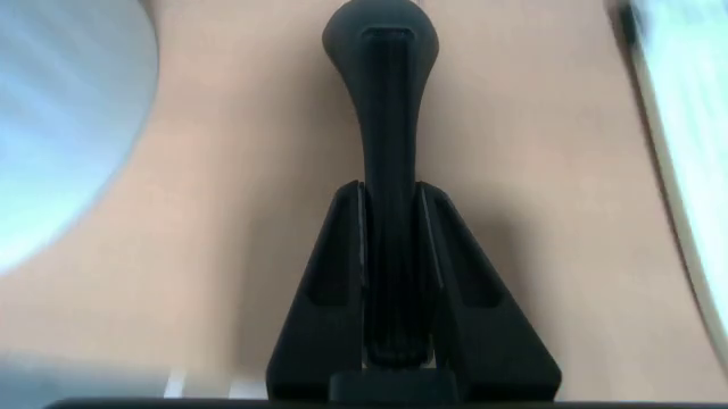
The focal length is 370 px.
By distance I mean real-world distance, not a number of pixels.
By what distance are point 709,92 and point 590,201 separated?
0.243ft

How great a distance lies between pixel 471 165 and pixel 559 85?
0.209 feet

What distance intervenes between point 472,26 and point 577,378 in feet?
0.567

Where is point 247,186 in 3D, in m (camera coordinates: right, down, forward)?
(-0.052, -0.008, 0.167)

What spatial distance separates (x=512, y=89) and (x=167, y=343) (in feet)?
0.623

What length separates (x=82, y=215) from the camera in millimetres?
164

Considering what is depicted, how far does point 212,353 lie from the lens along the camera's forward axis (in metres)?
0.143

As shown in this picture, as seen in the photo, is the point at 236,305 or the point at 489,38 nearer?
the point at 236,305

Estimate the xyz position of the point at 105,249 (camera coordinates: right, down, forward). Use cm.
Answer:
(-11.2, 1.9, 15.9)

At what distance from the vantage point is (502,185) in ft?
0.529

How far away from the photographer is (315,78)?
0.189 metres

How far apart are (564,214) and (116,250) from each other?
0.629 ft

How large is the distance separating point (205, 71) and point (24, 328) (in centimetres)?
14.1

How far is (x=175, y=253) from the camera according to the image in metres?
0.157

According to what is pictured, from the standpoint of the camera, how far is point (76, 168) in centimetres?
15.3

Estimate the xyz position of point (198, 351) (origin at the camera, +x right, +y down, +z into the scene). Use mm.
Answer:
(-64, 57, 143)

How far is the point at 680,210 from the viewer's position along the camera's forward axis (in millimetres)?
144

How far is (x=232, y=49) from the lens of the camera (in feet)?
0.655

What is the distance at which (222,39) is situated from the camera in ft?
0.666

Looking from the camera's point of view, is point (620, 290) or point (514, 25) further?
point (514, 25)
